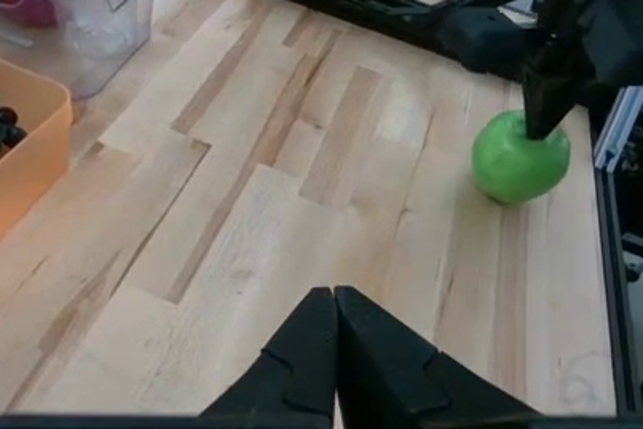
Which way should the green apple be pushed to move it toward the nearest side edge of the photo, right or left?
Right.

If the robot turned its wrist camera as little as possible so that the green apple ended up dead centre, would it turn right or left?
Right.

